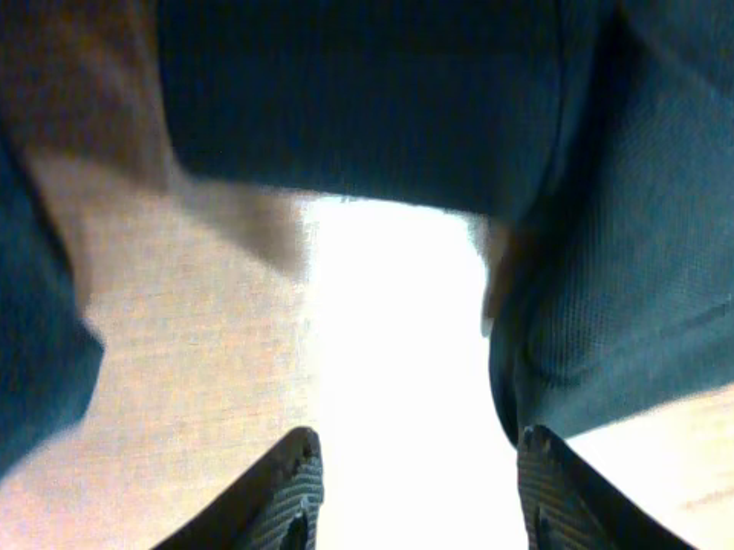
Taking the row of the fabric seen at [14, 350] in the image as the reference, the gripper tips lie below it.
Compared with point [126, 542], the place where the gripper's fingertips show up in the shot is higher.
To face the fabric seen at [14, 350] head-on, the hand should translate 5 centimetres left and 4 centimetres up.
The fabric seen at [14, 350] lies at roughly 6 centimetres from the camera.
